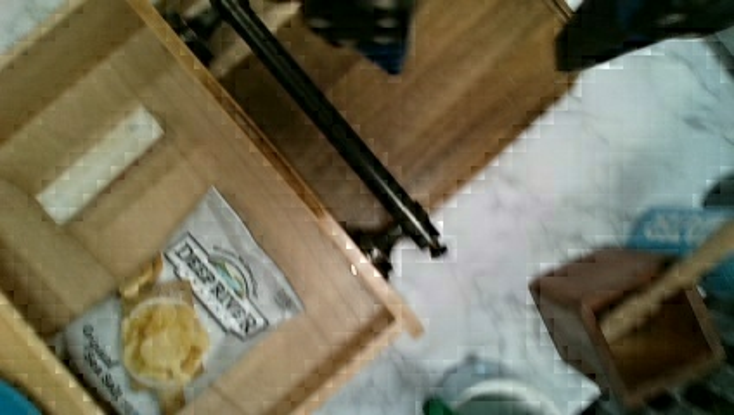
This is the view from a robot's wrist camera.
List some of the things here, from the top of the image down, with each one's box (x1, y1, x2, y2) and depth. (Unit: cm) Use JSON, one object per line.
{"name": "wooden drawer", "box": [0, 0, 422, 415], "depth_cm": 46.6}
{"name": "blue plastic object", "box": [627, 208, 734, 299], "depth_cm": 45.0}
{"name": "wooden stick", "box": [601, 220, 734, 342], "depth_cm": 36.6}
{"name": "brown wooden box", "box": [530, 249, 724, 408], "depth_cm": 43.5}

